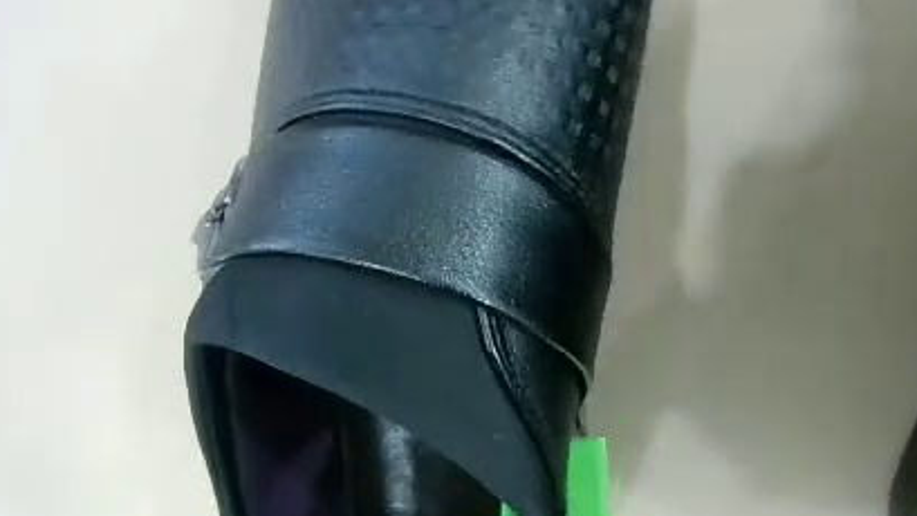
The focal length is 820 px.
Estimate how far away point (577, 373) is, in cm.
12.6
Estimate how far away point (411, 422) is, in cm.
10.7
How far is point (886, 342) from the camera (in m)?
0.202
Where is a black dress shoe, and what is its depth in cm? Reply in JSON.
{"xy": [395, 324], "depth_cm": 10.9}
